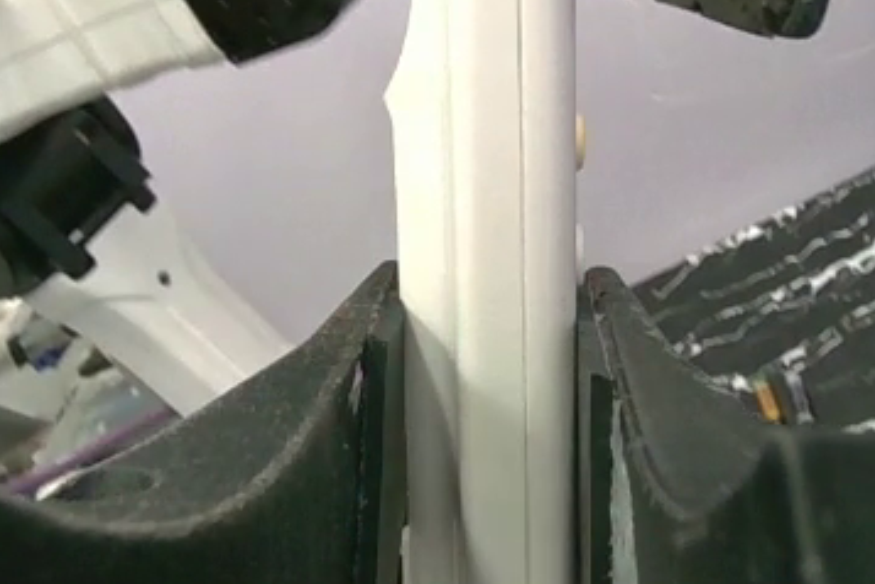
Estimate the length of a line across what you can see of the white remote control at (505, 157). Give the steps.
Actual size ≈ 2.1 cm
Edges: (396, 159), (575, 157)
Apparent size = √((575 - 396)² + (159 - 157)²) = 179 px
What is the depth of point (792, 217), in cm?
81.2
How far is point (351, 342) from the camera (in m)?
0.110
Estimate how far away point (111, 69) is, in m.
0.380
